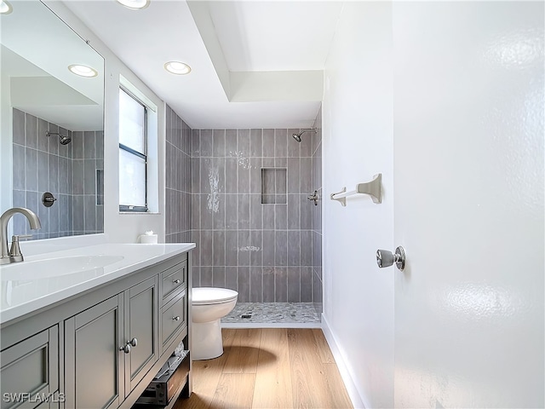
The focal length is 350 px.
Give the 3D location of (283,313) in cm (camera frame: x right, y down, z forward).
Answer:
(12, 110, 347)

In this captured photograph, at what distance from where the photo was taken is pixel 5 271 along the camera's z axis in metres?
1.09

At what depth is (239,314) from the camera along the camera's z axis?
135 inches

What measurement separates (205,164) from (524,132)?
12.1 feet

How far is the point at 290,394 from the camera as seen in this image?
76.0 inches

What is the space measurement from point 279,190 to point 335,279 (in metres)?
1.70

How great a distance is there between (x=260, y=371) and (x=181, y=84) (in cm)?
205

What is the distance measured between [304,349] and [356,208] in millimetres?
1387

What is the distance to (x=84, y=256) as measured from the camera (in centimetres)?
142

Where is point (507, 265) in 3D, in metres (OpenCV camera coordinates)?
(0.31, 0.08, 0.45)

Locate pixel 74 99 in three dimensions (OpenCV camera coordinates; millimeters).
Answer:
(-947, -503, 1651)

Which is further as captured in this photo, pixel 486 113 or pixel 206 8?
pixel 206 8

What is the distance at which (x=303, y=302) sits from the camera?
3875 mm

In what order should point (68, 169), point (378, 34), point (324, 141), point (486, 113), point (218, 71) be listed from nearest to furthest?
point (486, 113) → point (378, 34) → point (68, 169) → point (218, 71) → point (324, 141)

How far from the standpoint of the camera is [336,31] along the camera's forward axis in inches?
88.4

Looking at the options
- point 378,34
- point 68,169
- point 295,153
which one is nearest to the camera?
point 378,34

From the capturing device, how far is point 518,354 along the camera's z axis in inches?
16.8

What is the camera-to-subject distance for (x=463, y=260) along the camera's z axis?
1.84ft

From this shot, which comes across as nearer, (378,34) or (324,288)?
(378,34)

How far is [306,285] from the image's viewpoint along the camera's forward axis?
3.88m

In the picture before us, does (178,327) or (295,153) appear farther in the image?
(295,153)

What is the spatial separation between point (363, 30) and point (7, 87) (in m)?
1.47

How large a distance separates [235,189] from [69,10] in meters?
2.49
